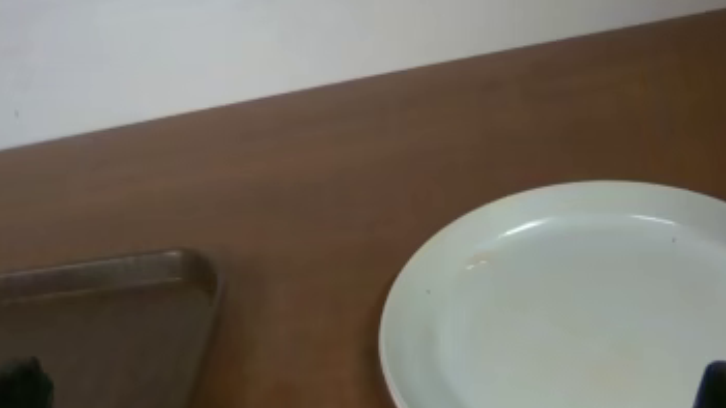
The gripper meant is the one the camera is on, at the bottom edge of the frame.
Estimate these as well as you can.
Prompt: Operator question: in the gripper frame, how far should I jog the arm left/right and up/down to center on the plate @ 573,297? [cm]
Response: Right by 9.7 centimetres, down by 12.7 centimetres.

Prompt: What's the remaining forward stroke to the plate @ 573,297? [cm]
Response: 19.1 centimetres.

